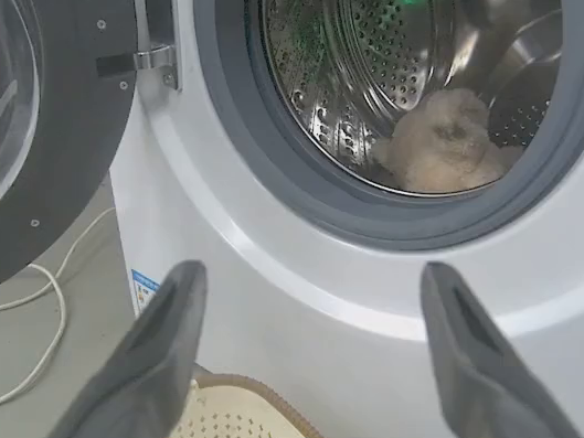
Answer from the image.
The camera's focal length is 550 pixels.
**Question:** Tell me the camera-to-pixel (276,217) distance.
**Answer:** 54.1 centimeters

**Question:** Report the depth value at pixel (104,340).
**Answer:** 80.3 centimeters

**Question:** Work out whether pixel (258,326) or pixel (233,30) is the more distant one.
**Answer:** pixel (258,326)

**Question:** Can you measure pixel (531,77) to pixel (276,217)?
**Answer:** 39.9 centimeters

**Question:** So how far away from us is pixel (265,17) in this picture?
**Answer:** 52.7 centimeters

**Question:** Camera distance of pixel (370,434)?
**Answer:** 56.9 centimeters

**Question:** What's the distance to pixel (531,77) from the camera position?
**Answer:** 69.3 centimeters

